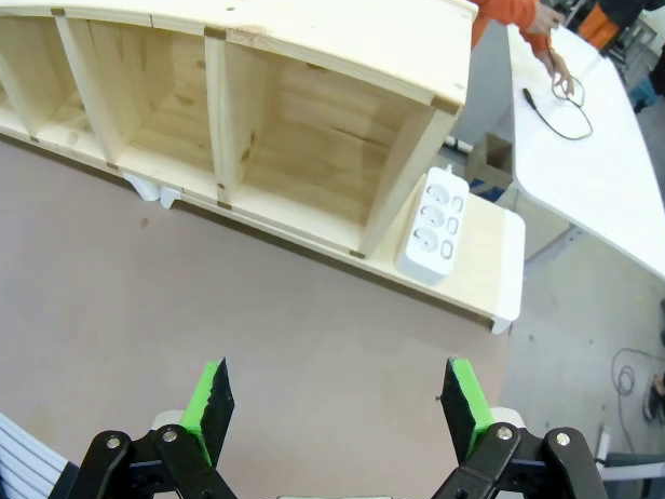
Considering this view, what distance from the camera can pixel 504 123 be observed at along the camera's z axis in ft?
6.496

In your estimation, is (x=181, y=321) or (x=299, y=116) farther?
(x=299, y=116)

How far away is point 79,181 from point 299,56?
474 millimetres

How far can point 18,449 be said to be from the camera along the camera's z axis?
45.4 centimetres

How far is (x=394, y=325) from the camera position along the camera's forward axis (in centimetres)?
54.5

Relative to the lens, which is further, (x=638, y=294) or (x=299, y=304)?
(x=638, y=294)

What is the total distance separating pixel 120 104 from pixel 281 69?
0.737 feet

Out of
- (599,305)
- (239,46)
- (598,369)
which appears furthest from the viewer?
(599,305)

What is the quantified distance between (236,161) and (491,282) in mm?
396

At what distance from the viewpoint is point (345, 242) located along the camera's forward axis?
0.510 meters

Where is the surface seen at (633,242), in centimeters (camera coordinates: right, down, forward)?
(75.1, -2.4, 77.6)

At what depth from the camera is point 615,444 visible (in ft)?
4.656

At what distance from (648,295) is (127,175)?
2708 mm

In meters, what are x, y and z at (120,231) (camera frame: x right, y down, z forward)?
(-0.315, -0.028, 0.525)

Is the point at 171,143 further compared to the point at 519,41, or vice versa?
the point at 519,41

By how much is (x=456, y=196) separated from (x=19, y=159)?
759 millimetres

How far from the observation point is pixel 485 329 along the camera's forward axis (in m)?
0.570

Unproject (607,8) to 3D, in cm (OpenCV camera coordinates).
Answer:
(255.5, -227.2, 248.0)

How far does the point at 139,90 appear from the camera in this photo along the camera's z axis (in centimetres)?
48.2

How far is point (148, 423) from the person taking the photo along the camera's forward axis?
1.377ft

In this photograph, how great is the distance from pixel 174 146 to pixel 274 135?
150 mm

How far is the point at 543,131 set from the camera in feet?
2.851

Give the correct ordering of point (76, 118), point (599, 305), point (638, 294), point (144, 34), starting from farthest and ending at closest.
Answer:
1. point (638, 294)
2. point (599, 305)
3. point (76, 118)
4. point (144, 34)
